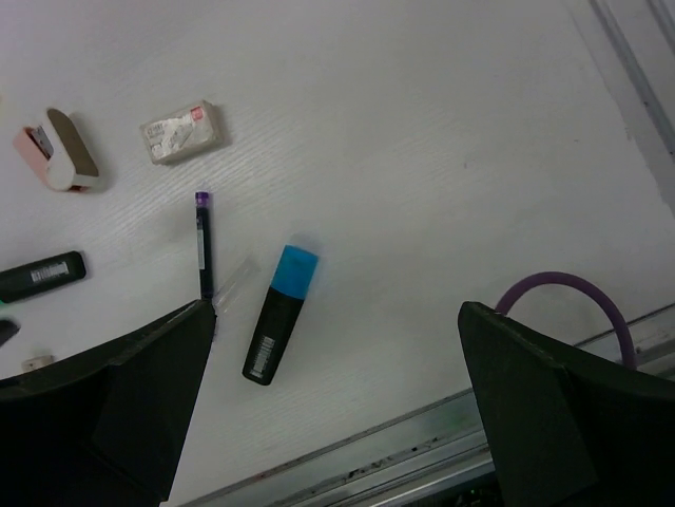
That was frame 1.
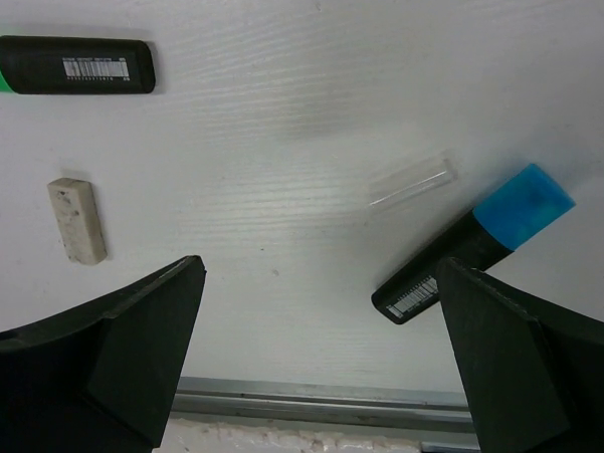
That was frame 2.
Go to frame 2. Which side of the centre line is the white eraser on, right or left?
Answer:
Left
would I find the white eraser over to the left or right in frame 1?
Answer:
Left
